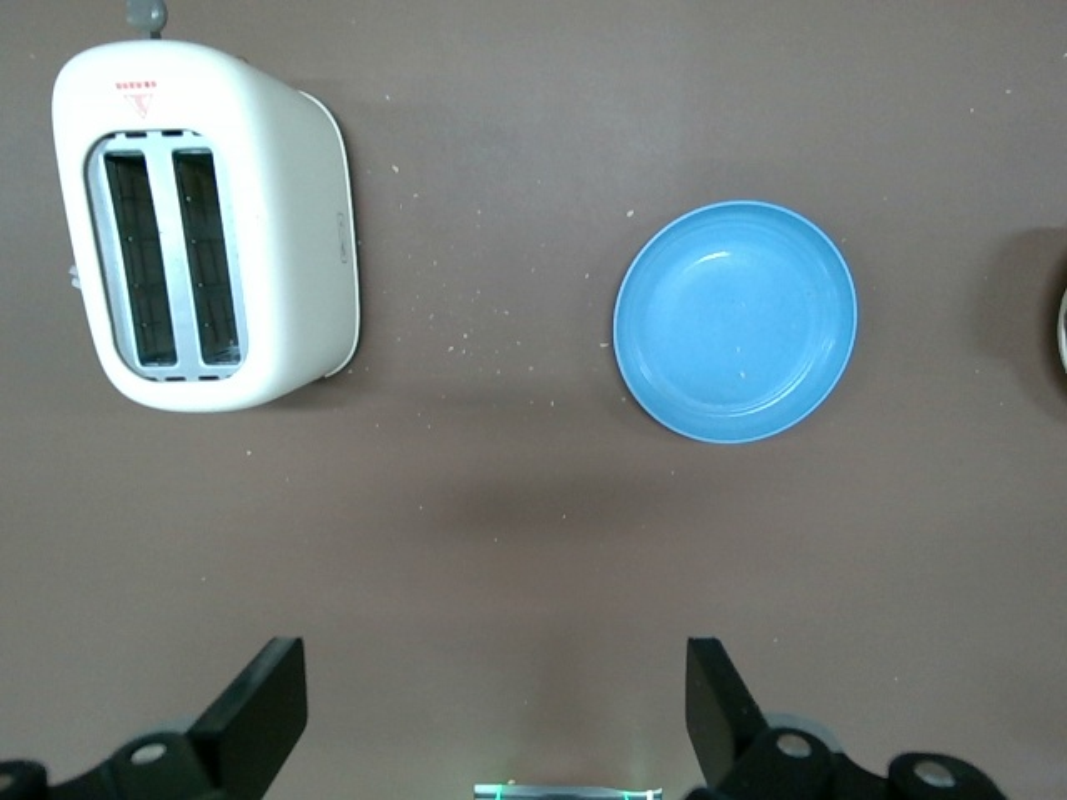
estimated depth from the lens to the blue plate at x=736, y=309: 54.3 centimeters.
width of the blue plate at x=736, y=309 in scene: 19.8 centimeters.
